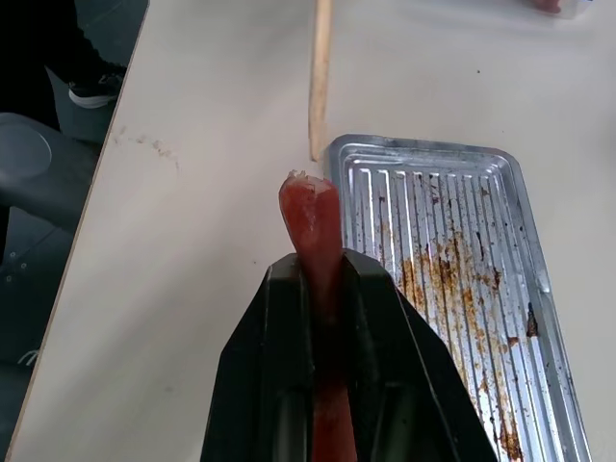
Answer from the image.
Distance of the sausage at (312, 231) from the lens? ~8.3 centimeters
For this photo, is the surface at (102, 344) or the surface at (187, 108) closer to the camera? the surface at (102, 344)
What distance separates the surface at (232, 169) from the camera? ~25.2 centimeters
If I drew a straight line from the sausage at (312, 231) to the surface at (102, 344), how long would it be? ~17.4 centimeters
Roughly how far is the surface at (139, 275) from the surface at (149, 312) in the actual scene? ~2.3 centimeters
